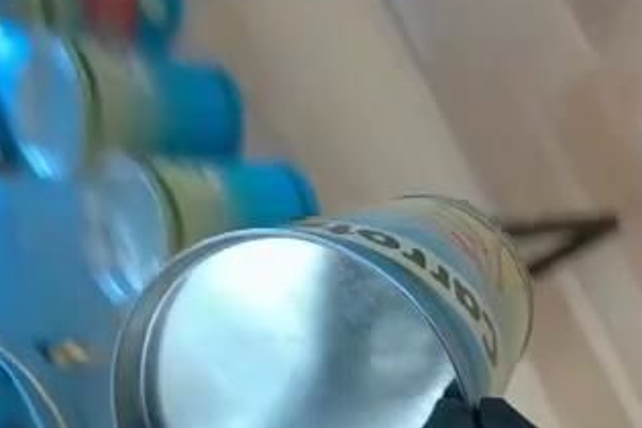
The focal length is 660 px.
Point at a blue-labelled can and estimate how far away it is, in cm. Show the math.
Pixel: (115, 98)
Edges: (15, 105), (241, 105)
Span in pixels = 241 - 15 = 226 px
Physical span ≈ 11.5 cm
Distance from the camera = focal length × physical span / span in pixels = 660 × 11.5 / 226 = 33.6 cm
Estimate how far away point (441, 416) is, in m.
0.096
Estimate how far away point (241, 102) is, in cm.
38.3
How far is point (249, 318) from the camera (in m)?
0.121
